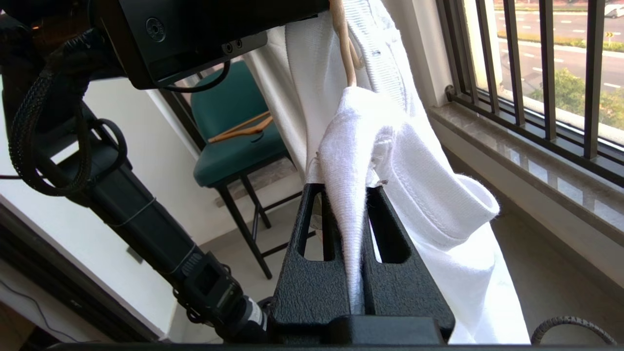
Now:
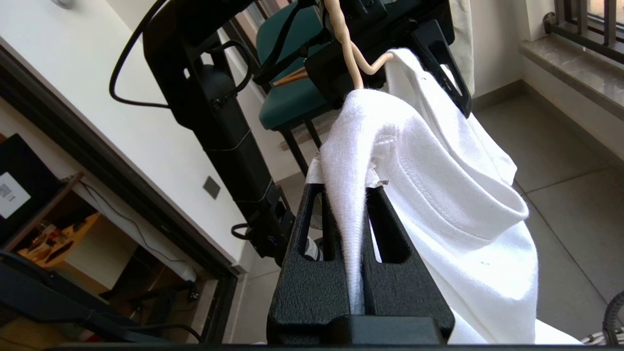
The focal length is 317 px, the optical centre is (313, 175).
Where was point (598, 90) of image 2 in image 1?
[493, 149]
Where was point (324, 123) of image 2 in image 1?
[261, 178]
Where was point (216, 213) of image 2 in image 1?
[141, 280]
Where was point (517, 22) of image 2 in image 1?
[426, 91]
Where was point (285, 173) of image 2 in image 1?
[220, 230]
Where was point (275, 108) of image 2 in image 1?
[211, 165]
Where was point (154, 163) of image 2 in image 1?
[67, 226]
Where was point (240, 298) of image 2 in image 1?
out of view
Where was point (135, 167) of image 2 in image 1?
[42, 232]
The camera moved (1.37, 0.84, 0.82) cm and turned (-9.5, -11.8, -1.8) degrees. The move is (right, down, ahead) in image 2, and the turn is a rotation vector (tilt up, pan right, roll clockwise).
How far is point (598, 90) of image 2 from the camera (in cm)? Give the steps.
In image 1: (493, 149)
Lens distortion: small
Corrected for the turn = (493, 149) rotated by (9.5, 11.8, 1.8) degrees = (602, 94)
Disparity in x = 602 - 598 = 4 px, too small to triangulate
Depth by eye ≈ 85.8 cm
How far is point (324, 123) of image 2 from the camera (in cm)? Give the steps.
In image 1: (261, 178)
Lens distortion: small
Corrected for the turn = (261, 178) rotated by (9.5, 11.8, 1.8) degrees = (327, 125)
Disparity in x = 327 - 324 = 3 px, too small to triangulate
Depth by eye ≈ 156.9 cm
